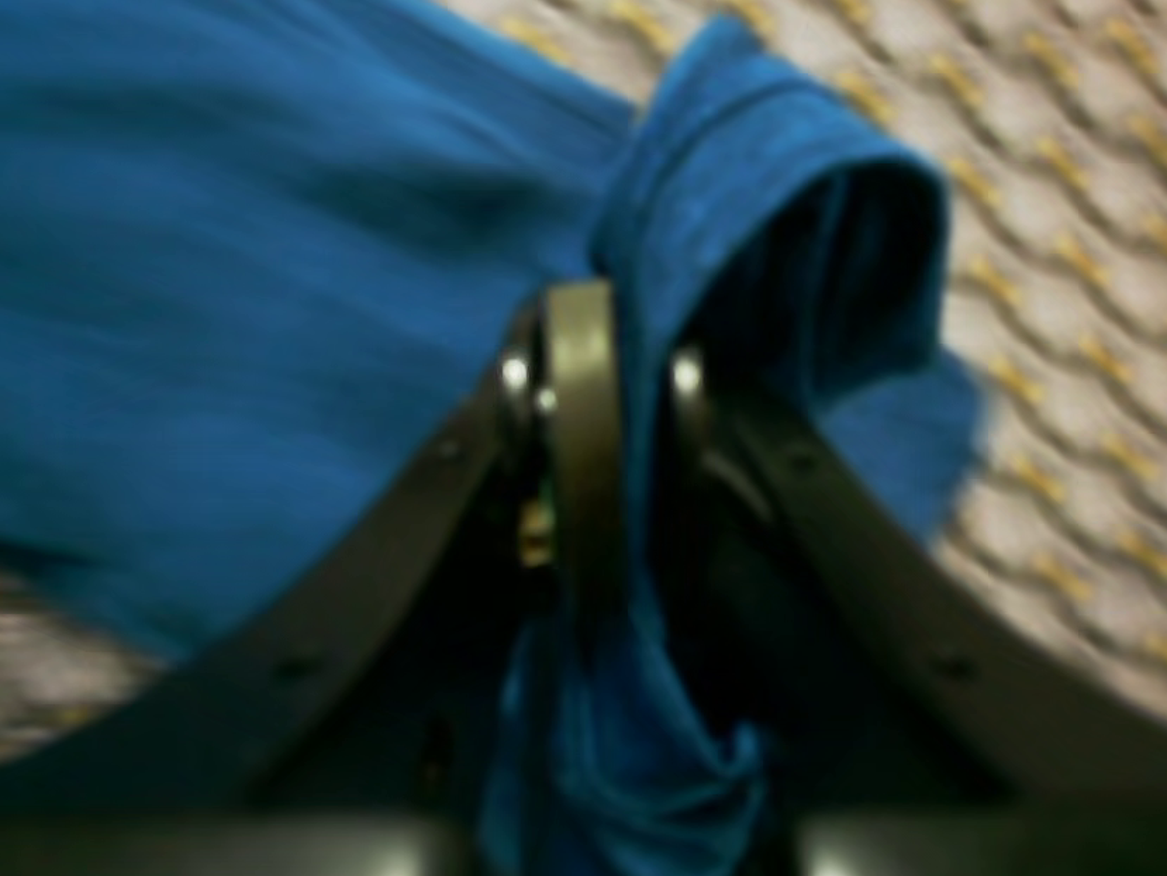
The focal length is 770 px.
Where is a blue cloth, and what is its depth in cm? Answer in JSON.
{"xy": [161, 197], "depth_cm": 18.2}
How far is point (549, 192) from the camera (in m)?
0.192
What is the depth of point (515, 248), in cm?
19.4
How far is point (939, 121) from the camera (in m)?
0.210
